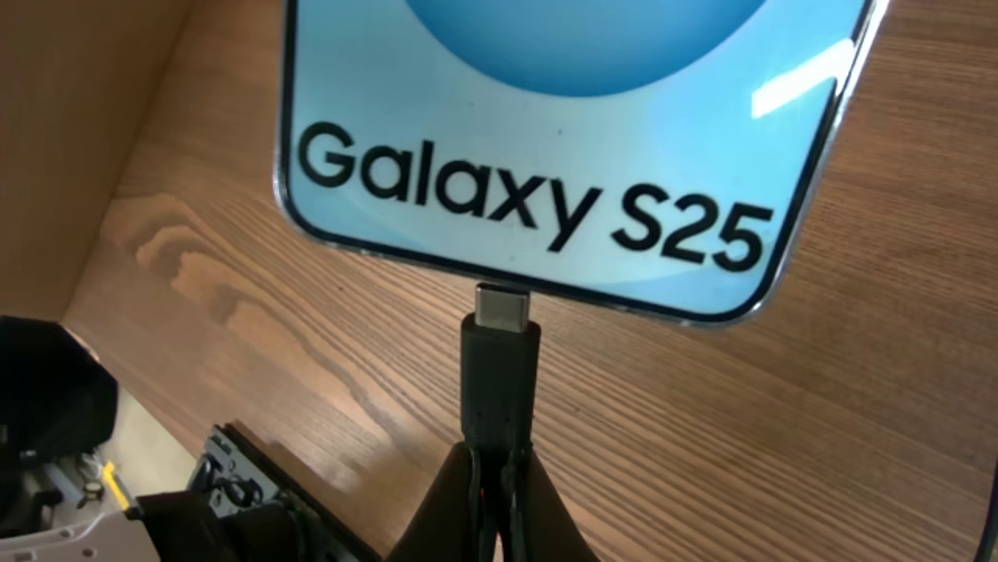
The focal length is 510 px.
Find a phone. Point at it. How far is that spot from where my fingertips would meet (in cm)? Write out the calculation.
Where the fingertips would meet: pixel (492, 465), depth ≈ 9.5 cm
Phone: pixel (559, 147), depth ≈ 6.6 cm
Forward = object depth - fingertip depth = 6.6 - 9.5 = -2.9 cm
Right of the fingertips ≈ 0.9 cm
Down from the fingertips ≈ -5.2 cm
Straight-line distance = sqrt(forward^2 + right^2 + down^2) = sqrt((-2.9)^2 + 0.9^2 + (-5.2)^2) = 6.0 cm
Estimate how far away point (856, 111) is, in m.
0.331
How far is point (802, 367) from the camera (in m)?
0.319
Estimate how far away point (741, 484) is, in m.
0.322
